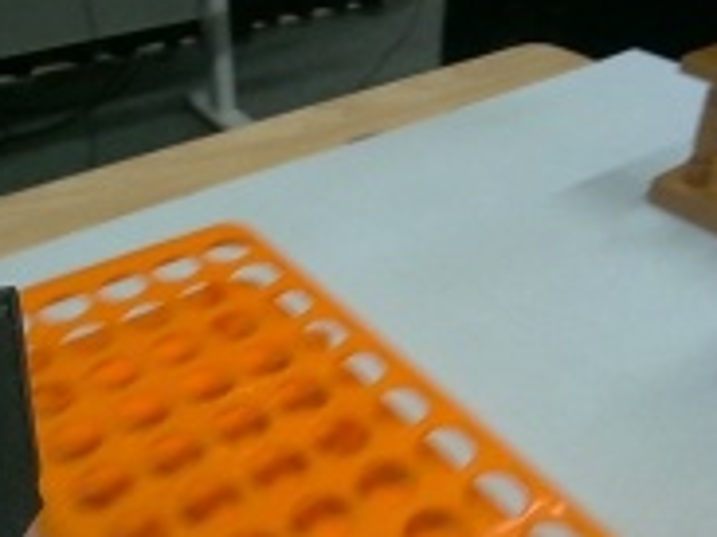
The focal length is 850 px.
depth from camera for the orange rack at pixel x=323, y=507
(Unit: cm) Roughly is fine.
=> 24 centimeters.
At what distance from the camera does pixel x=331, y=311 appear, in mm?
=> 312 millimeters.
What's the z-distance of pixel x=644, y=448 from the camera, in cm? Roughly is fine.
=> 32 centimeters.
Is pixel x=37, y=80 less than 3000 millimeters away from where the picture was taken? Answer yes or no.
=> Yes.
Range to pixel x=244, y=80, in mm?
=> 2197 millimeters.
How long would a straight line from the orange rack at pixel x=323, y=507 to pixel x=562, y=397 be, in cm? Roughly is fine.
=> 14 centimeters.
